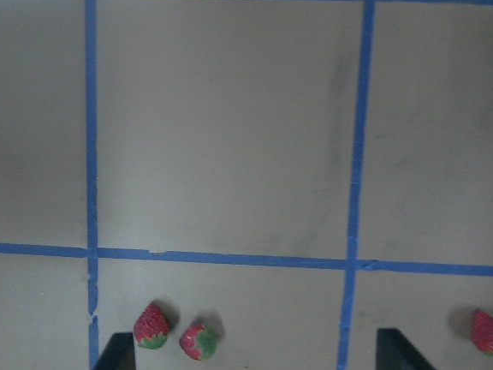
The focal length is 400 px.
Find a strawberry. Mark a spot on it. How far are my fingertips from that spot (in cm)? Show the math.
Where the fingertips would meet: pixel (253, 339), depth ≈ 16.0 cm
Strawberry: pixel (151, 325), depth ≈ 36.1 cm
Forward = object depth − fingertip depth = 36.1 − 16.0 = 20.1 cm
Right of the fingertips ≈ -7.7 cm
Down from the fingertips ≈ 6.0 cm
Total distance = √(forward² + right² + down²) = √(20.1² + (-7.7)² + 6.0²) = 22.3 cm
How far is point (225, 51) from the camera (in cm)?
34.7
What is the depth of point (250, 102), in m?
0.353
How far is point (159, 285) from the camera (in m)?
0.383
